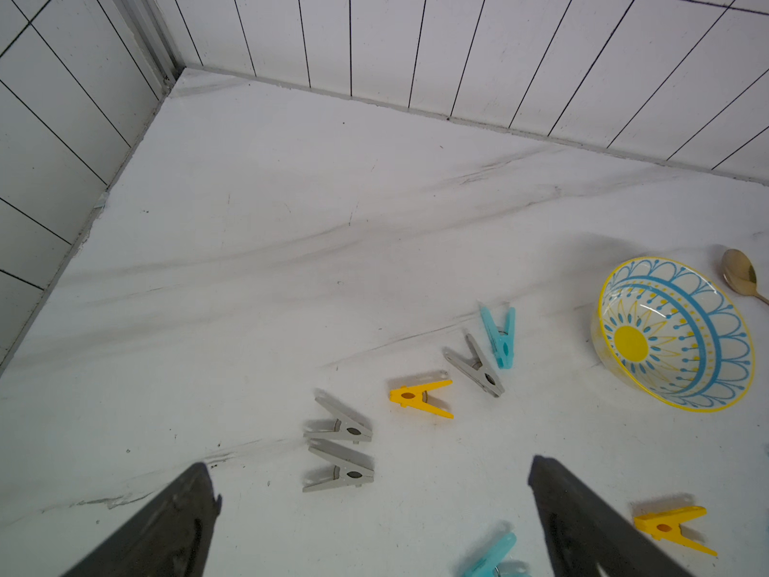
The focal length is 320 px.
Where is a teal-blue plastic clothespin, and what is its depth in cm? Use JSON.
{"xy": [501, 337], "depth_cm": 30.0}
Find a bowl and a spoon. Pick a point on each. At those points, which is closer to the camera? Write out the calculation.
Bowl: at (671, 333), depth: about 30.0 cm
Spoon: at (738, 269), depth: about 33.4 cm
Compare the depths: 30.0 < 33.4
Closer to the camera: bowl
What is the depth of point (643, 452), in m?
0.277
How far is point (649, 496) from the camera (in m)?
0.264
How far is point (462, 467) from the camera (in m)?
0.267
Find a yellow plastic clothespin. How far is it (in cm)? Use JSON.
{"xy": [658, 523], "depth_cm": 25.2}
